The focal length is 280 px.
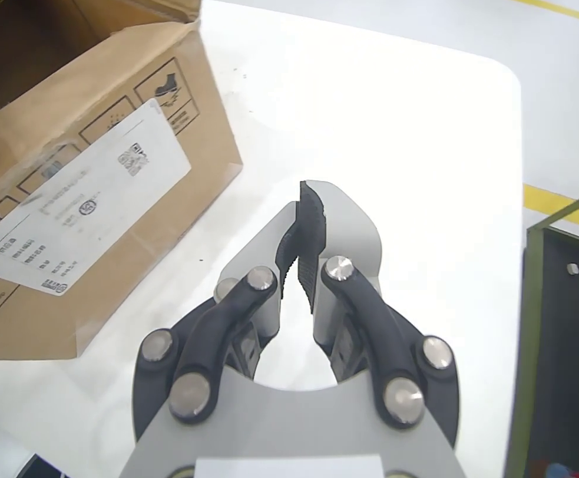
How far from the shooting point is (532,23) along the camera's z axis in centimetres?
126.5

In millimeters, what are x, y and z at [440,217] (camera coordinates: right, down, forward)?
(152, -21, 279)

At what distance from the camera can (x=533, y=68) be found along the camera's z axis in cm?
115.9

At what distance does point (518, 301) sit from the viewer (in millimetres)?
247

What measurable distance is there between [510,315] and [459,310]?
47 millimetres

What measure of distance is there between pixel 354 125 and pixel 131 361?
12.74 inches

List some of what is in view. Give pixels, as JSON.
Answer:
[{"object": "box", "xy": [85, 150]}]

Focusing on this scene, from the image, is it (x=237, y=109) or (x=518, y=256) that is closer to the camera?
(x=518, y=256)

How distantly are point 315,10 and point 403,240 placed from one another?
5.283 feet

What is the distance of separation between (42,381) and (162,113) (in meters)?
0.247

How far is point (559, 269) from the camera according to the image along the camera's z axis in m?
0.726

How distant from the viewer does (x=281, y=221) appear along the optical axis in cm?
11.6

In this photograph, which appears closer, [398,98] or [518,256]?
[518,256]

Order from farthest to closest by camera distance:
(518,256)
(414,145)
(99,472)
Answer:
(414,145), (518,256), (99,472)

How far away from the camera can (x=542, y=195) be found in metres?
0.956

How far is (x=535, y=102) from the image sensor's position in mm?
1093

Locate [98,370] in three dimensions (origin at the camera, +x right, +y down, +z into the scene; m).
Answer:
(-0.161, 0.110, 0.251)

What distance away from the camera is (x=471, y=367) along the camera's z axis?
23.3 cm
